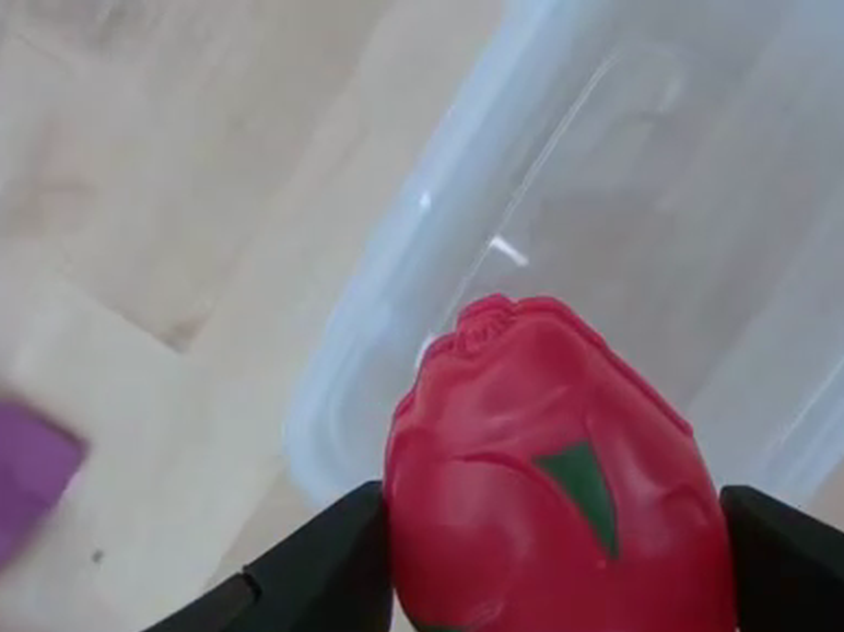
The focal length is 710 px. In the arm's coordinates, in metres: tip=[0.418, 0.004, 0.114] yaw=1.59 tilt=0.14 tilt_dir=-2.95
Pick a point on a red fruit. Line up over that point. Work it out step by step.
Red fruit: pixel (556, 521)
Where the gripper would land: (572, 524)
Error right in the image ≈ -0.003 m
Error up in the image ≈ 0.009 m
Image right, in the arm's axes = (cos(yaw), sin(yaw)) = (cos(1.59), sin(1.59)) = (-0.019, 1.000)
Image up, in the arm's axes = (-sin(yaw), cos(yaw)) = (-1.000, -0.019)
Move = error right × image right + error up × image up = -0.003 × (-0.019, 1.000) + 0.009 × (-1.000, -0.019) = (-0.009, -0.003) m
New position = tip + move = (0.418, 0.004) + (-0.009, -0.003) = (0.409, 0.001) m
Distance to move = √((-0.009)² + (-0.003)²) = 0.009 m
Lined up to begin with (within 0.02 m)? 0.009 < 0.02, so yes
